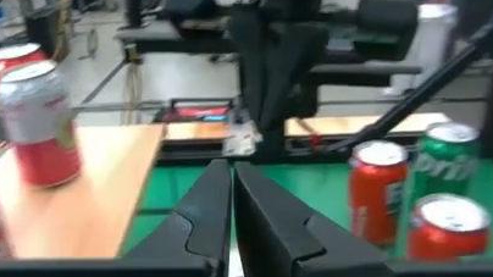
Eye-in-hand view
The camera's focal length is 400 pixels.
Which direction, right or left from the camera's perspective, does the green can at x=448, y=148 travel if someone pushes it directly toward the Coca-Cola can at x=38, y=123?
left

Seen from the camera, does reaching the green can at x=448, y=148 from its right put the hand between the Coca-Cola can at x=38, y=123 and the green can at x=448, y=148?
no

